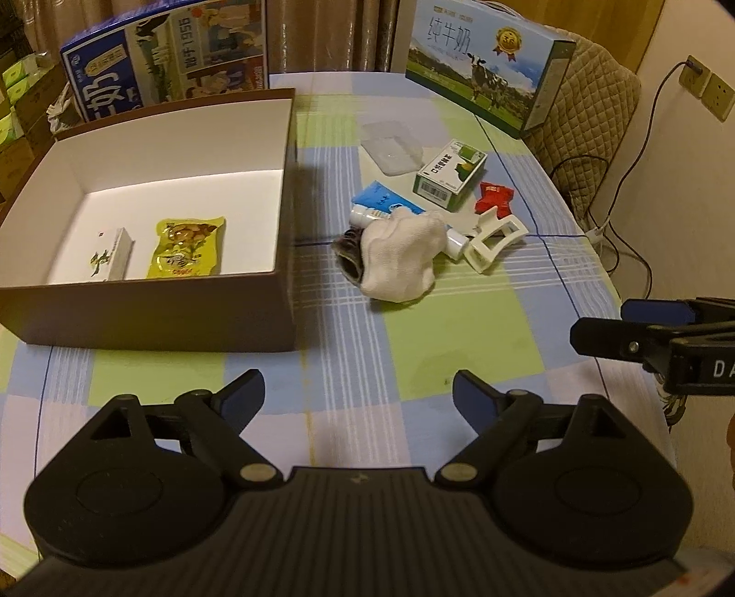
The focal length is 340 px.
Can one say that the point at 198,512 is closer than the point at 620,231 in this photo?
Yes

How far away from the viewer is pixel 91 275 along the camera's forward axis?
27.8cm

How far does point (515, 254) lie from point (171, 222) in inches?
15.52

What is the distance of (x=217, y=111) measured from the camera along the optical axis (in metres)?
0.321

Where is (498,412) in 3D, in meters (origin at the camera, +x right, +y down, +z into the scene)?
(0.044, 0.038, 0.097)

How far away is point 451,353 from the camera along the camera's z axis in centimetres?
29.8

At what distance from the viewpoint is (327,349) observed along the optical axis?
293 millimetres

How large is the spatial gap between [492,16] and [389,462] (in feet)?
2.026

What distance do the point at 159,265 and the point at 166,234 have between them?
0.038m

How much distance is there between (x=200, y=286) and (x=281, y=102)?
0.241 meters

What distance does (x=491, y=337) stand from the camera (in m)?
0.310

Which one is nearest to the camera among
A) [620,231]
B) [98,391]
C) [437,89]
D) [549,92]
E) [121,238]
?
[98,391]

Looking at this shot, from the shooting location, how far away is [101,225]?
347mm

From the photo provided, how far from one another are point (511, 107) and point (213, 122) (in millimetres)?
460

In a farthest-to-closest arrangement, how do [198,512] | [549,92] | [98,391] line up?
[549,92] > [98,391] > [198,512]

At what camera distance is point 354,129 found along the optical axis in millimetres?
475

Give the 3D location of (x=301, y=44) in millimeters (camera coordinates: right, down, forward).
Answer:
(-255, -1090, 1211)

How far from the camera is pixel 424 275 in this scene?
1.047 ft

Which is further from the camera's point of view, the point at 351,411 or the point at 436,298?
the point at 436,298

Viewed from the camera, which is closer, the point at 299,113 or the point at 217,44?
the point at 217,44

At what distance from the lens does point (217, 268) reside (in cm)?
32.6

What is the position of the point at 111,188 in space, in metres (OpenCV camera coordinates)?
(-0.353, -0.147, 0.380)

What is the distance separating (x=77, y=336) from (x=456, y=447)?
0.354 metres
